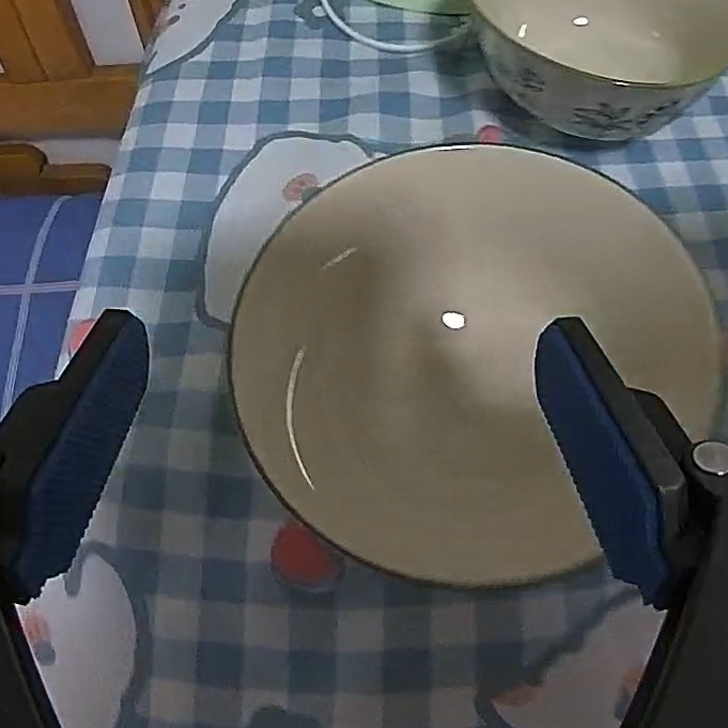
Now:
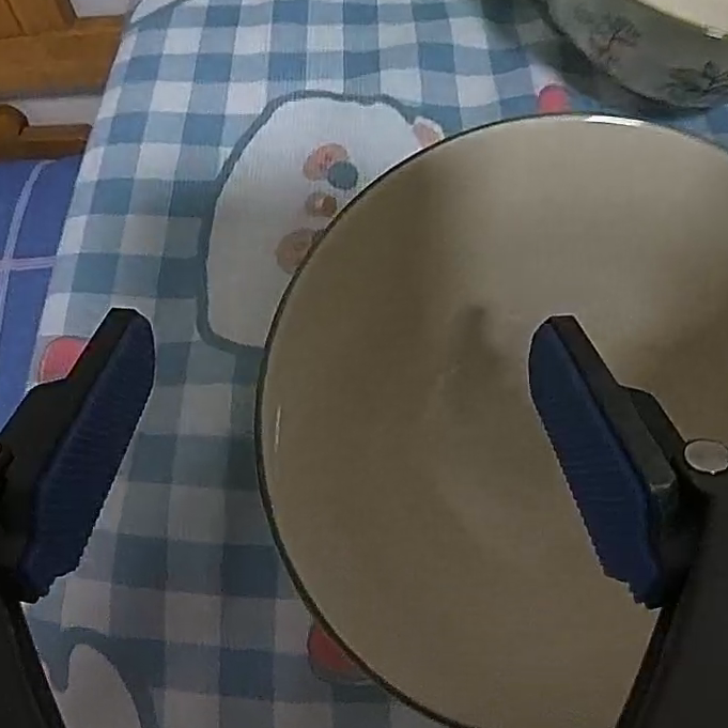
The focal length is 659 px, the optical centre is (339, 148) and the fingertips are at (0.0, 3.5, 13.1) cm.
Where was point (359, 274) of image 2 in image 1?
[307, 257]
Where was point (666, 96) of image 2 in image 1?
[579, 132]
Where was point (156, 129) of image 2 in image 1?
[167, 161]
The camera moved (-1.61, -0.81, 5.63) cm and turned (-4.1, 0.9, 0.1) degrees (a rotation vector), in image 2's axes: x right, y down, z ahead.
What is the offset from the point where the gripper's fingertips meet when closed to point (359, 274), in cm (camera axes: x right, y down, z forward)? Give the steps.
In image 1: (307, 257)
Lens distortion: small
Corrected for the turn = (307, 257) rotated by (4.1, -0.9, -0.1) degrees = (297, 209)
Parallax in y = 209 - 274 = -65 px
Pixels from centre = 209 - 148 = 61 px
Depth = (focal length × move down - pixels from centre × move ahead) / parallax = (659 × (-0.81) - 61 × 5.63) / (-65) = (-533.79 - 343.43) / (-65) = -877.22 / (-65) = 13.5 cm
Right of the camera = (x - centre x) × depth / focal length = (359 - 339) × 13.5 / 659 = 0.4 cm
Down from the camera = (y - centre y) × depth / focal length = (274 - 148) × 13.5 / 659 = 2.6 cm
From the fingertips = (right, down, depth) - fingertips = (0.4, 2.6, 13.5) - (0.0, 3.5, 13.1) = (0.4, -0.9, 0.4) cm
Between the fingers? maybe
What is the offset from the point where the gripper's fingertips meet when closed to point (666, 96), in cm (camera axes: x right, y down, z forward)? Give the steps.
In image 1: (579, 132)
Lens distortion: too large to triangulate
Depth by eye ≈ 20.0 cm
Right of the camera ≈ 10.9 cm
Down from the camera ≈ -1.7 cm
From the fingertips = (right, down, depth) - fingertips = (10.9, -1.7, 20.0) - (0.0, 3.5, 13.1) = (10.9, -5.2, 6.9) cm
Between the fingers? no
